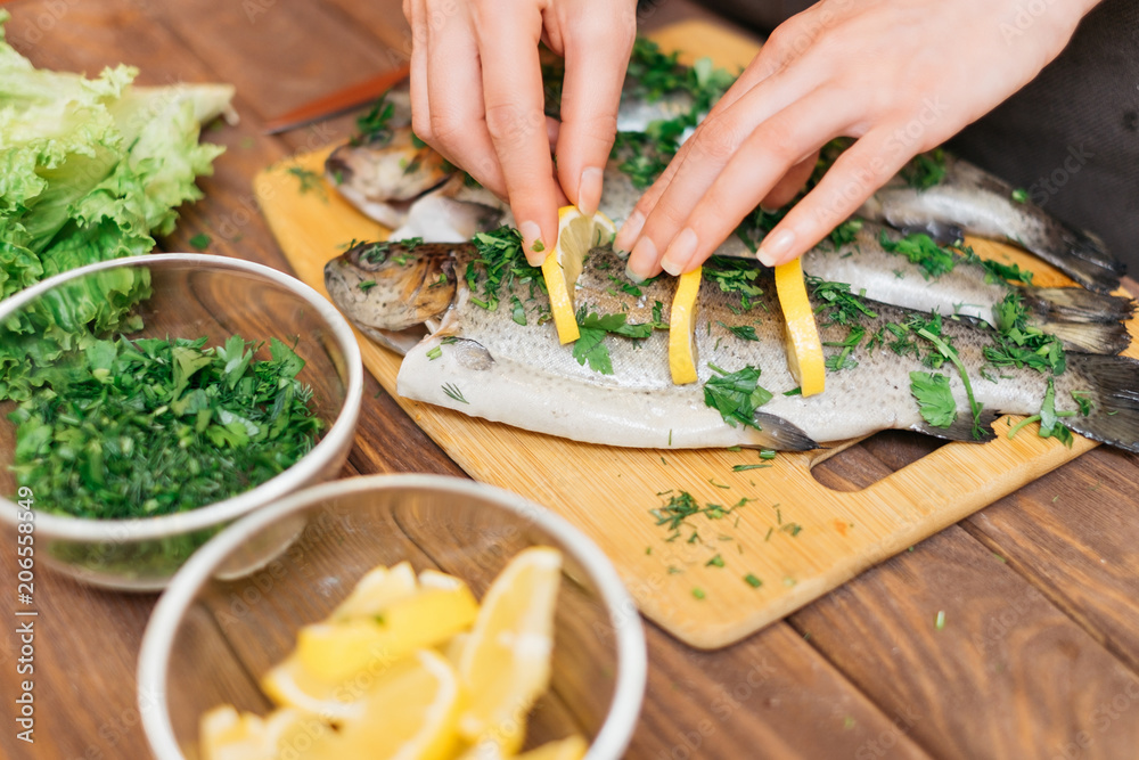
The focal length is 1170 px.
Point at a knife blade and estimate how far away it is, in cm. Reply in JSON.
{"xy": [337, 101], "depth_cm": 57.2}
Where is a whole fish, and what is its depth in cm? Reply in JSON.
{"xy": [826, 259], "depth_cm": 47.6}
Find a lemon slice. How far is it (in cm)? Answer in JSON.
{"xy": [511, 650], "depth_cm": 28.9}
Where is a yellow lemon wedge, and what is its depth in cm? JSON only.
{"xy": [386, 632], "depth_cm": 28.5}
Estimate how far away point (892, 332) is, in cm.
42.1
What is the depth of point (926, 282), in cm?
47.2
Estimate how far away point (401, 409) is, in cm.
42.7
